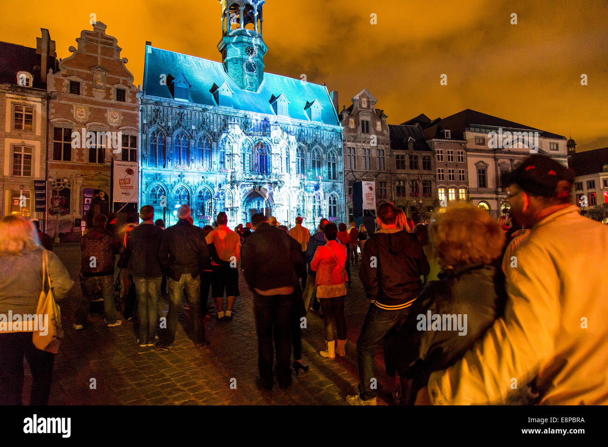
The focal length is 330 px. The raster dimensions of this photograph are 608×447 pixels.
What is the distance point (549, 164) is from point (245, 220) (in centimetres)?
2785

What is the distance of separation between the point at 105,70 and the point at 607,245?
2983 centimetres

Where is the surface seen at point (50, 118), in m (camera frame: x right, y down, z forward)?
(-17.17, -7.15, 22.56)

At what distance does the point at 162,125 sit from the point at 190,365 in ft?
81.6

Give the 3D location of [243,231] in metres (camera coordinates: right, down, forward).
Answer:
(-2.12, 0.27, 11.67)

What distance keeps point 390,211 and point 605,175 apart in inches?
2523

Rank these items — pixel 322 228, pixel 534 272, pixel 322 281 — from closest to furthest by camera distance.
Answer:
pixel 534 272 < pixel 322 281 < pixel 322 228

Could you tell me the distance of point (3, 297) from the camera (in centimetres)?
286

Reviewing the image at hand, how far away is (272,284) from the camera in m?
4.08

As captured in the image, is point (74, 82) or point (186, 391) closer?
point (186, 391)

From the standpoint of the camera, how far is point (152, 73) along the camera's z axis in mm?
26875

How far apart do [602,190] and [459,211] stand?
6451 centimetres

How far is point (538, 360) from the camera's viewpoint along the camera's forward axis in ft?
4.65

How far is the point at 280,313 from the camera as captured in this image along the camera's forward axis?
4102mm

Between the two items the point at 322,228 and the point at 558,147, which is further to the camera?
the point at 558,147

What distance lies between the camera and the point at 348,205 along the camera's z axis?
33750 mm

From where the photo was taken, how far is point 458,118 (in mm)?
41562

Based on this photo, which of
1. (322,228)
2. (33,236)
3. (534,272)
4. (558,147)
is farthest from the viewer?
(558,147)

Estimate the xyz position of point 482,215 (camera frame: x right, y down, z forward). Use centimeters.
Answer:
(107, -5, 199)

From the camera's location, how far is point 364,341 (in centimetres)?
344

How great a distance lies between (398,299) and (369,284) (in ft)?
1.07

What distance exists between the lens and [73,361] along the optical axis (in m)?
4.78

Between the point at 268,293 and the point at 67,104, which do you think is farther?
the point at 67,104
